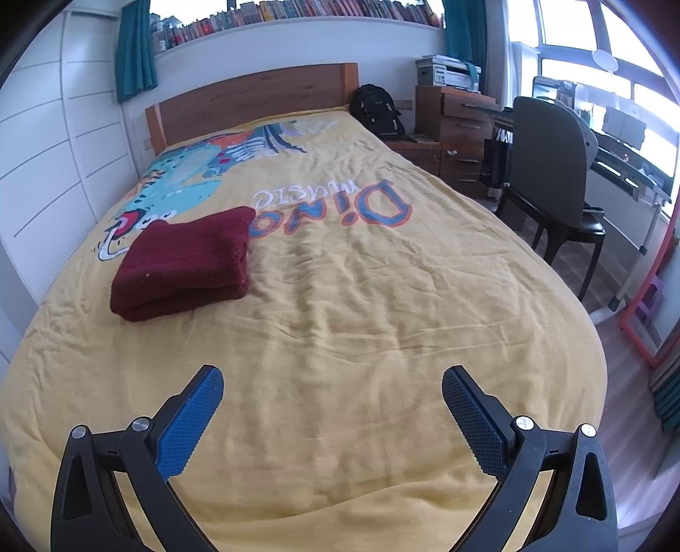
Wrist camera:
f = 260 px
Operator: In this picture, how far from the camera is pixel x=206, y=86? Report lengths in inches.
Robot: Estimated at 48.7 inches.
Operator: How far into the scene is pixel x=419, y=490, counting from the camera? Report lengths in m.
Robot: I'd estimate 0.170 meters.
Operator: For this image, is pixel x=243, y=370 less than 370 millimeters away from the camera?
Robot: Yes
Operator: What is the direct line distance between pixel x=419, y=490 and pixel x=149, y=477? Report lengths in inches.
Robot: 8.6 inches
